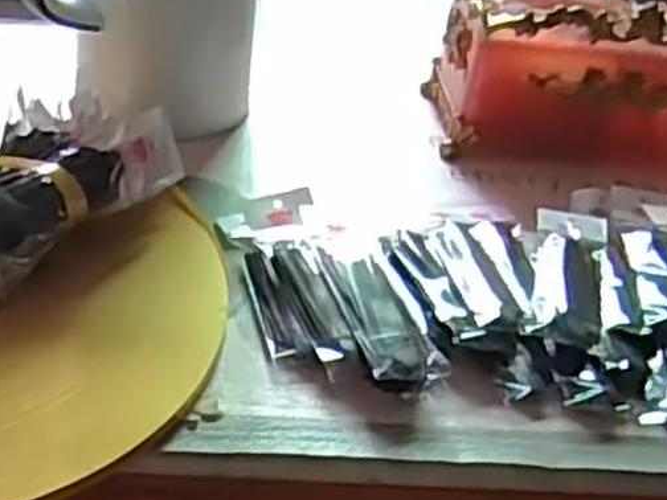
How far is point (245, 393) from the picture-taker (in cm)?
56.4

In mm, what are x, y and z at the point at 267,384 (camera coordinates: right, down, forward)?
(-39, 80, 576)

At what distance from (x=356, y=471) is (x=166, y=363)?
127 millimetres

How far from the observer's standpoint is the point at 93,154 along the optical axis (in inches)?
24.59

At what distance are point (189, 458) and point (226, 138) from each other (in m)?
0.358

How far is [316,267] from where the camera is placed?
631 mm

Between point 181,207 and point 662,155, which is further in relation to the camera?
point 662,155

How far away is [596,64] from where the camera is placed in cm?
80.7

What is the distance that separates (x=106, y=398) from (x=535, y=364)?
264mm

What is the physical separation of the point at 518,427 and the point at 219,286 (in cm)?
20.6

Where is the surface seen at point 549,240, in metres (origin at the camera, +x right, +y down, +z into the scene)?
(0.151, -0.006, 0.703)

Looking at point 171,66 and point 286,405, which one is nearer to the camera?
point 286,405

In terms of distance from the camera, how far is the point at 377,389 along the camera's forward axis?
1.892 ft

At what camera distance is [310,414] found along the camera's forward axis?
55.9 centimetres

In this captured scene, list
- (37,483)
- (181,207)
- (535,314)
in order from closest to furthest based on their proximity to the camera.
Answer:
(37,483) < (535,314) < (181,207)

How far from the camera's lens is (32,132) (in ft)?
2.092

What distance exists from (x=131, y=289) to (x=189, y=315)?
43mm

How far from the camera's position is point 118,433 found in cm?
51.6

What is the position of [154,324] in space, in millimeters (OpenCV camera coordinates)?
(-110, 46, 590)

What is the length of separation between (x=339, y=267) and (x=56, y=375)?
0.628 feet

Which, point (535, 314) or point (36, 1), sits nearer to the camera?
point (535, 314)

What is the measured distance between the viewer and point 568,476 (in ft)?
1.850

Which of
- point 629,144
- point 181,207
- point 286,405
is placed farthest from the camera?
point 629,144
